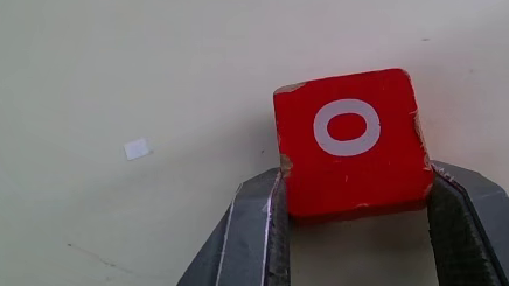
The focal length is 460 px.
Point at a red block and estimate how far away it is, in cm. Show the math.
Position in the image: (355, 161)
Edges: (281, 157), (421, 135)
Size in the image = √((421 - 281)² + (157 - 135)²) = 142 px
Actual size ≈ 3.0 cm
Depth = focal length × actual size / size in the image = 460 × 3.0 / 142 = 9.7 cm
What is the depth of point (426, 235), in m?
0.11
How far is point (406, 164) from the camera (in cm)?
9.5
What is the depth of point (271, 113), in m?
0.12
